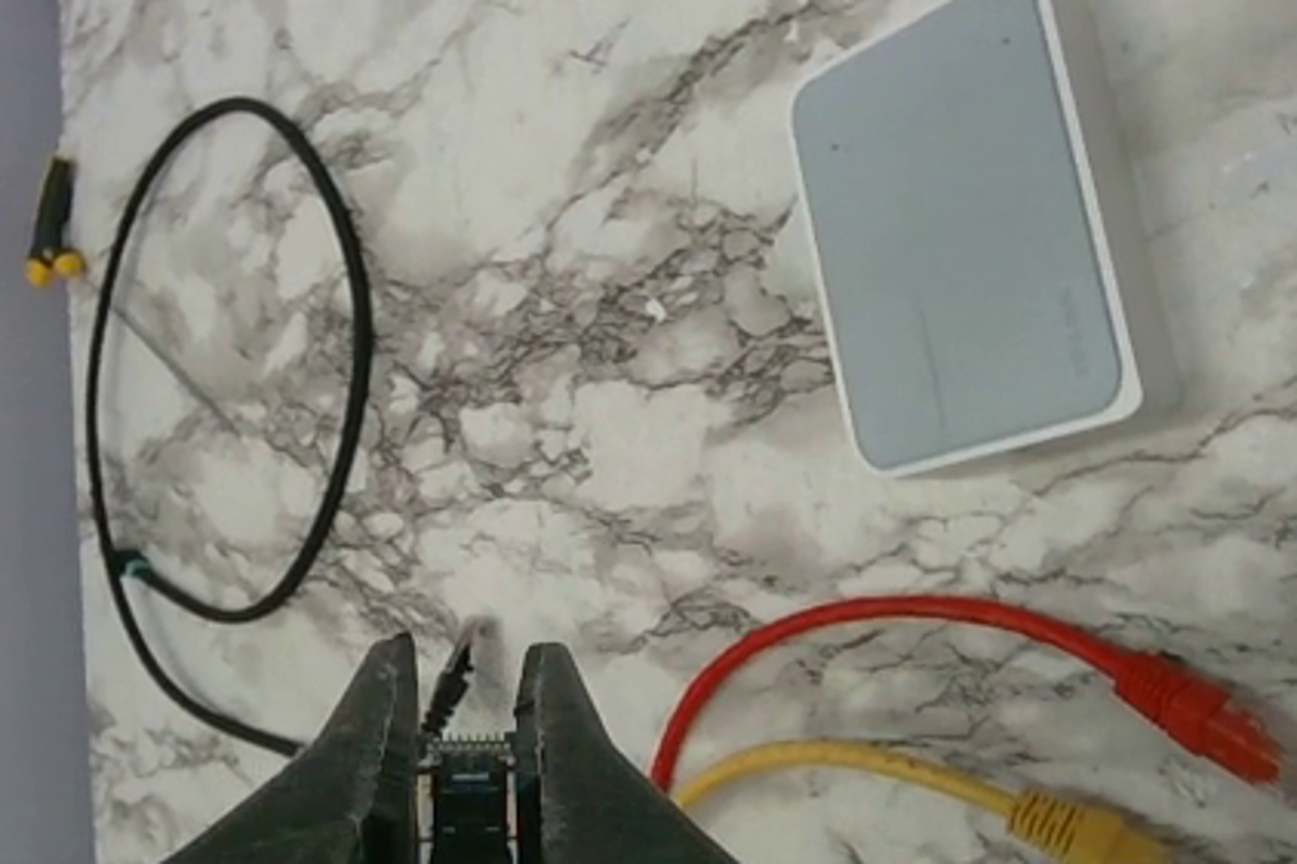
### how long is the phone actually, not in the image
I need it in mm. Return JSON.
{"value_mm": null}

